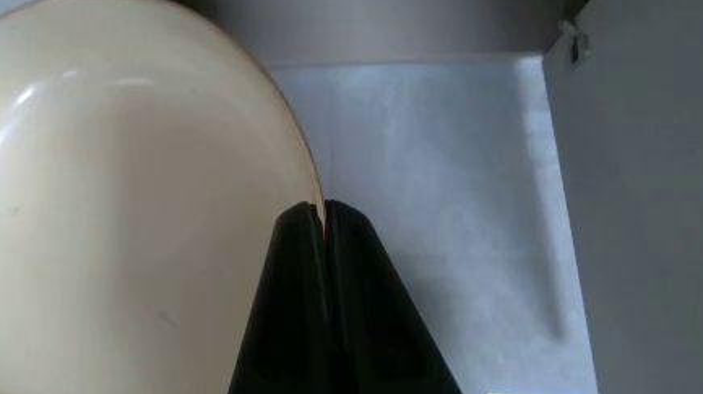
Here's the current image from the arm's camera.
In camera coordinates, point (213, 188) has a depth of 16.5 centimeters.
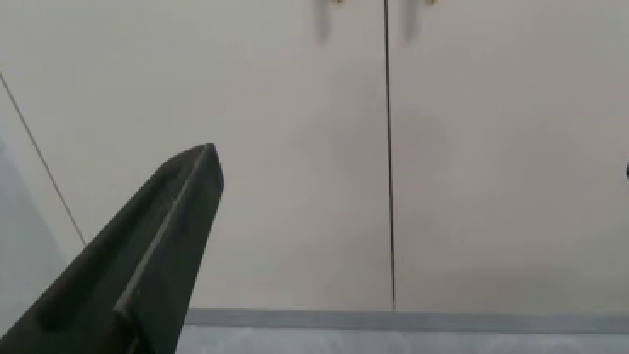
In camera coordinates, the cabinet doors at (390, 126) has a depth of 56.2 centimeters.
